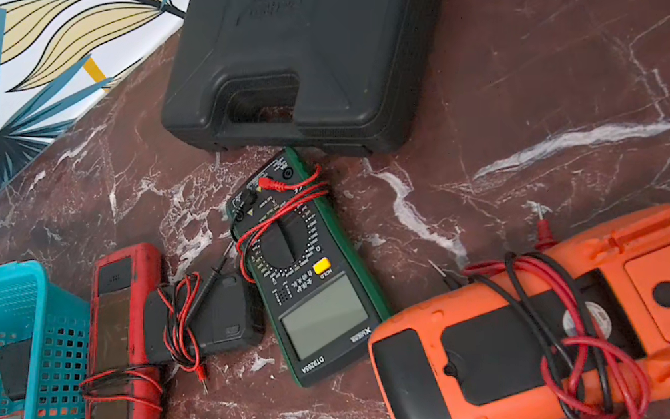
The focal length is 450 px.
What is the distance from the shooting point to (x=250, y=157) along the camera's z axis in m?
0.45

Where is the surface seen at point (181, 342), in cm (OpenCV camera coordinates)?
(-13.4, 10.7, 36.3)

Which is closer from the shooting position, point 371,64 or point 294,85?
point 371,64

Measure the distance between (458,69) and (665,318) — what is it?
0.21 m

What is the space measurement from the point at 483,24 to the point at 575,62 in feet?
0.23

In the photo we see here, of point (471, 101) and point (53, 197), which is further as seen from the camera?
point (53, 197)

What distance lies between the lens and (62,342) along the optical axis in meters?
0.40

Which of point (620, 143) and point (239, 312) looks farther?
point (239, 312)

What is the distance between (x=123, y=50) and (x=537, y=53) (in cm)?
50.1

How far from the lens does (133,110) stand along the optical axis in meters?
0.56

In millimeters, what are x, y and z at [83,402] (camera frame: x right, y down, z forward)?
(-265, 188, 414)

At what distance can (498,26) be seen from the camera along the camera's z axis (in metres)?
0.37

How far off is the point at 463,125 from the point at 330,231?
118 mm

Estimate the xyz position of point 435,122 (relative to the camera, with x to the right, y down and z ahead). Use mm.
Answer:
(70, -58, 369)

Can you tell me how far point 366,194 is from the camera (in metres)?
0.38

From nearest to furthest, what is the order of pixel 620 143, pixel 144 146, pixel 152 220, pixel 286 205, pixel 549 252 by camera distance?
pixel 549 252, pixel 620 143, pixel 286 205, pixel 152 220, pixel 144 146

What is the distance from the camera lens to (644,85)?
316 mm

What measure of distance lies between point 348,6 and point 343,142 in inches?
3.46

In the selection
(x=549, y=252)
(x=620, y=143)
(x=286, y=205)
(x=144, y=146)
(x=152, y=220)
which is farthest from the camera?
(x=144, y=146)

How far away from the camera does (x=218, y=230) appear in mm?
441

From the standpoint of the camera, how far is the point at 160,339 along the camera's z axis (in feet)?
1.25

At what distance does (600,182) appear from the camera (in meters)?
0.31

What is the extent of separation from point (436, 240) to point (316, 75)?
0.14 metres
